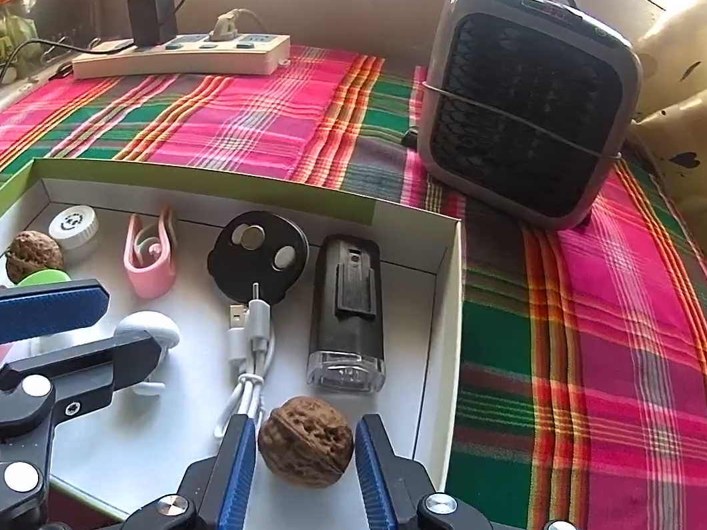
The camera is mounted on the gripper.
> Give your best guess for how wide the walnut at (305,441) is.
about 2.8 cm
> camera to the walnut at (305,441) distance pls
about 11.5 cm
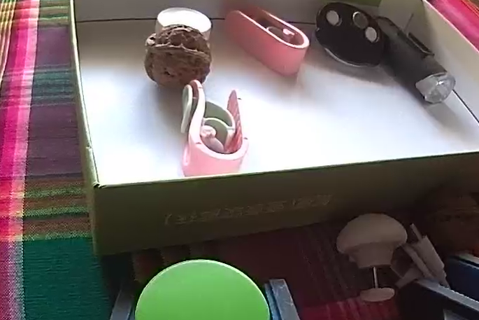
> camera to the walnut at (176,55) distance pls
about 17.2 cm
